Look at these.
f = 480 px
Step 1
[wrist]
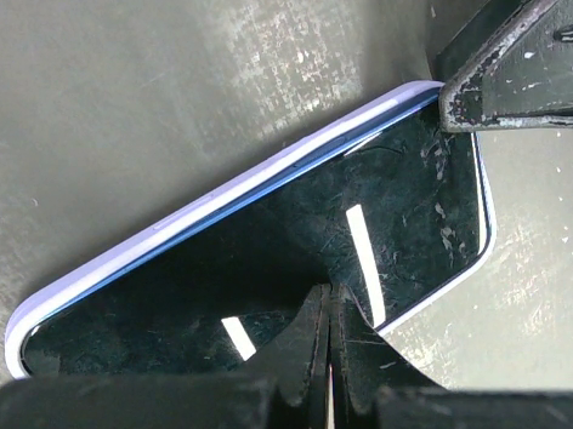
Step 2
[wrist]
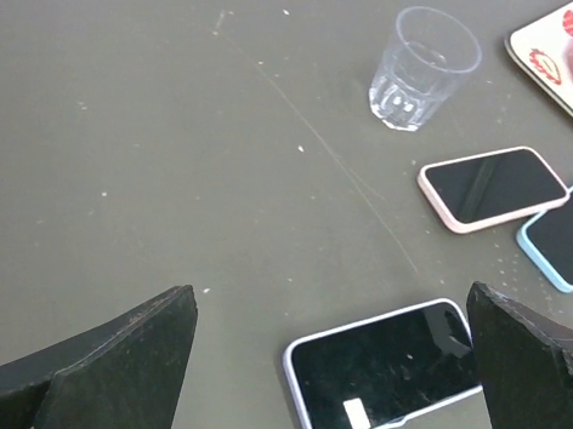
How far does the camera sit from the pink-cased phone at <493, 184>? About 0.442 m
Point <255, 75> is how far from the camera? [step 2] About 0.467 m
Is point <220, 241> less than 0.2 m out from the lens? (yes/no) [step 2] No
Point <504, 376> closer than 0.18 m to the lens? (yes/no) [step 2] Yes
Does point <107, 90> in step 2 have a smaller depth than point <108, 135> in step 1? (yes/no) No
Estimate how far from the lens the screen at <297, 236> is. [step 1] About 0.141 m
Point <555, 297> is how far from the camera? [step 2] About 0.412 m
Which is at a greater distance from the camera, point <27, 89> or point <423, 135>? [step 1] Point <423, 135>
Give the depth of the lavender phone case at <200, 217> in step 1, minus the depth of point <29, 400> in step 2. 0.059 m
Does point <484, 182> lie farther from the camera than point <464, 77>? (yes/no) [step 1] Yes
